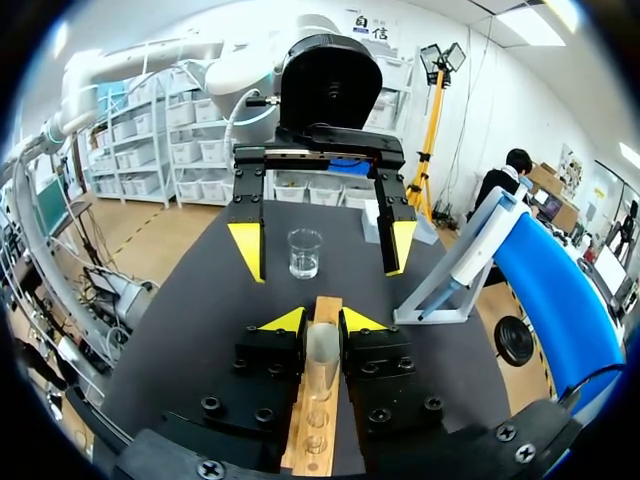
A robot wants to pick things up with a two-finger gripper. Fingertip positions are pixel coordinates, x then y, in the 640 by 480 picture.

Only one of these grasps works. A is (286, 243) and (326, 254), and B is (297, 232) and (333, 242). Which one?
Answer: A

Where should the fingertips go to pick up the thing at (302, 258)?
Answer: [[283, 251], [326, 252]]

